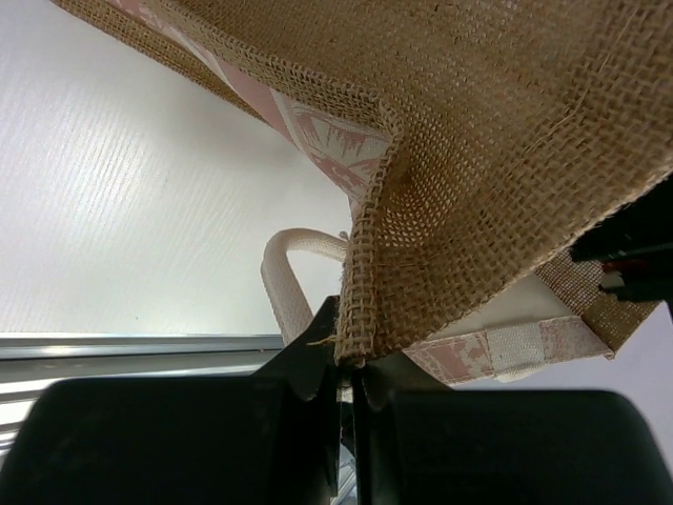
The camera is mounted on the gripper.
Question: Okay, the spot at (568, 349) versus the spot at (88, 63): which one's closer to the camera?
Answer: That's the spot at (88, 63).

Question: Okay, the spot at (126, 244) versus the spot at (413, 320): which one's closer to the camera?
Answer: That's the spot at (413, 320).

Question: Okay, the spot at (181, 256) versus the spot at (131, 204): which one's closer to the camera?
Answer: That's the spot at (131, 204).

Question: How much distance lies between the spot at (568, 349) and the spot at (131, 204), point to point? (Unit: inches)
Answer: About 12.0 inches apart.

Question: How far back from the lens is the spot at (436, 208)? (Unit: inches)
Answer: The camera is 3.8 inches from the spot at (436, 208).

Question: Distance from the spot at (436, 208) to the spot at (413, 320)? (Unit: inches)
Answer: 1.1 inches or so.

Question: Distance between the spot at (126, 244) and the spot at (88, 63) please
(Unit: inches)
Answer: It comes to 4.7 inches.

